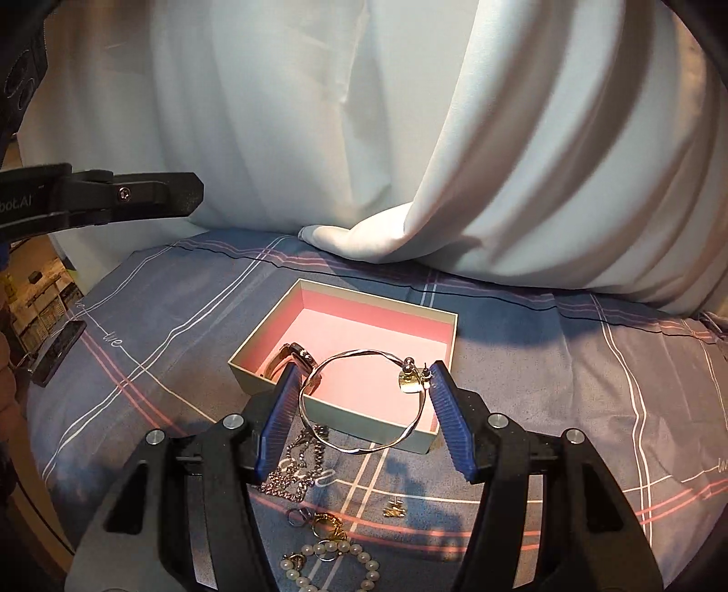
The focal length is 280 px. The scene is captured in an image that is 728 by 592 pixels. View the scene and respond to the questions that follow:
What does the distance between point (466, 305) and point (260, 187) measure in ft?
1.304

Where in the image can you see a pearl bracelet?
(336, 569)

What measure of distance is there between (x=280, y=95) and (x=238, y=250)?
32.3cm

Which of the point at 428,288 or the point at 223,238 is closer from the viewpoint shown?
the point at 428,288

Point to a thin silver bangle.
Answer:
[364,400]

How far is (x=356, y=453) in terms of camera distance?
0.735ft

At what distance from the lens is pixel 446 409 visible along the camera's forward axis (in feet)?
0.296

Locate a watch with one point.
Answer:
(295, 359)

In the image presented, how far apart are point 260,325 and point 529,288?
1.298ft

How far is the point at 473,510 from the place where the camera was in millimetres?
167

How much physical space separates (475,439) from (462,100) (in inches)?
8.78

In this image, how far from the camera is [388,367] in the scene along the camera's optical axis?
305 millimetres

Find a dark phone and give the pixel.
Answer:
[59, 350]

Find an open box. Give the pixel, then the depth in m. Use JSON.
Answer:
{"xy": [372, 428], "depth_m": 0.216}

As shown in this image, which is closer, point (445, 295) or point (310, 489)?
point (310, 489)

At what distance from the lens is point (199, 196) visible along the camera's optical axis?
0.339 feet

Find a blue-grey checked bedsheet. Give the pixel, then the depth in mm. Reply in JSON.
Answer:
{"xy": [546, 410], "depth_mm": 233}

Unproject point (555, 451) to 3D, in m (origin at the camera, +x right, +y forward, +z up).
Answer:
(0.059, 0.061, -0.048)

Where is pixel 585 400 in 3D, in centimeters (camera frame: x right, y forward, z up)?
(25.5, 22.9, -12.1)

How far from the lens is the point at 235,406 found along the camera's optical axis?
0.251 metres

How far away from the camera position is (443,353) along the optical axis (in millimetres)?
320

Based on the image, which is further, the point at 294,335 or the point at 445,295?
the point at 445,295

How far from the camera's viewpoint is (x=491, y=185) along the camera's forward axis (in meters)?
0.255
